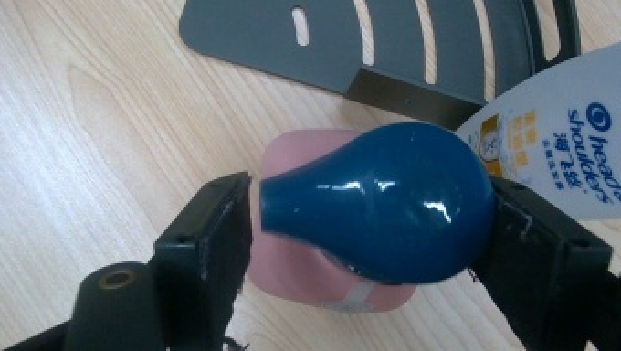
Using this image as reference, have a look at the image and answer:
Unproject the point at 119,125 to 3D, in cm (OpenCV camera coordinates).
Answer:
(-10.3, -2.7, 21.7)

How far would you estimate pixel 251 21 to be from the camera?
235 millimetres

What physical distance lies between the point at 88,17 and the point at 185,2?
0.175 feet

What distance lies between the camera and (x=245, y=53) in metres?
0.231

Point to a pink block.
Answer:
(300,267)

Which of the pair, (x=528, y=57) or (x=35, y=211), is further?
(x=528, y=57)

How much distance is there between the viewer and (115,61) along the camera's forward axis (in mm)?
223

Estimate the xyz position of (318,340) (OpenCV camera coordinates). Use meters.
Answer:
(0.005, 0.089, 0.211)

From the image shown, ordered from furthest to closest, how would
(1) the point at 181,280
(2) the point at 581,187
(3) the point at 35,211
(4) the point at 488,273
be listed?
(3) the point at 35,211 > (2) the point at 581,187 > (4) the point at 488,273 > (1) the point at 181,280

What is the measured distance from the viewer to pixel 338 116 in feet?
0.769

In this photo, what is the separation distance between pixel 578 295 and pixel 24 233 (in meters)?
0.234

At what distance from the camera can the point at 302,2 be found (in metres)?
0.242

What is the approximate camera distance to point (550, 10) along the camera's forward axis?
0.266 m

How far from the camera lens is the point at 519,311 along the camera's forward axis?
7.8cm

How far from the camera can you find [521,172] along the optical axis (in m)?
0.155

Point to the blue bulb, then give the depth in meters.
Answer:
(382, 202), 0.081 meters

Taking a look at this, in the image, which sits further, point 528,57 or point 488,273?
point 528,57

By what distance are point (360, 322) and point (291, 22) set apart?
0.583 ft
